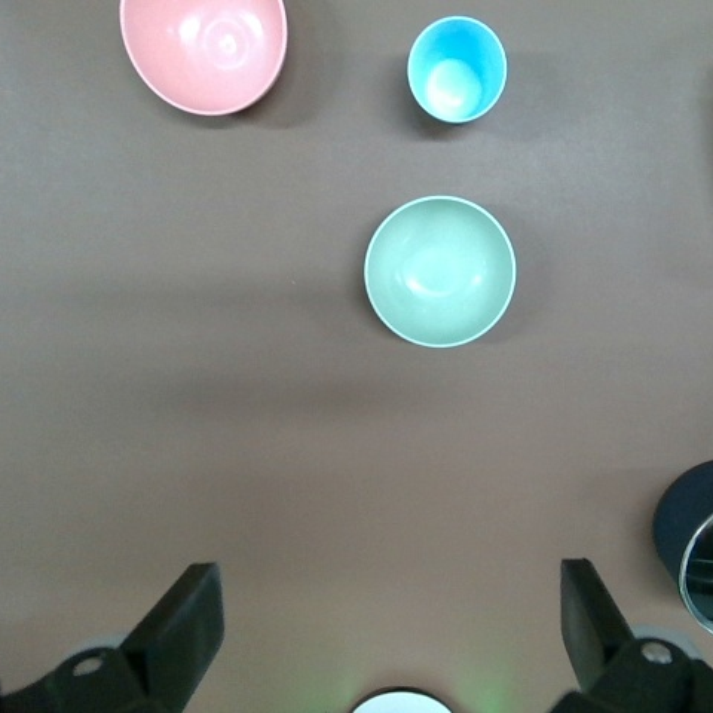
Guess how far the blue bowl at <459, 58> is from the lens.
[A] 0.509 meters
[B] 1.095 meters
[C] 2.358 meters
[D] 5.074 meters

[A]

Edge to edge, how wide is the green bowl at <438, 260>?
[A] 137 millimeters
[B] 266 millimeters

[A]

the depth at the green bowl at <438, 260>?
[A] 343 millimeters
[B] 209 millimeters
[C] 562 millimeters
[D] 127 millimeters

[C]

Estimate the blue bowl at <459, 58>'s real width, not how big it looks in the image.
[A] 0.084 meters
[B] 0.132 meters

[A]

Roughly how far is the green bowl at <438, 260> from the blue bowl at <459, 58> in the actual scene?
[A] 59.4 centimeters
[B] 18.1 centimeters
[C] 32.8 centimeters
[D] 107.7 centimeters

[B]

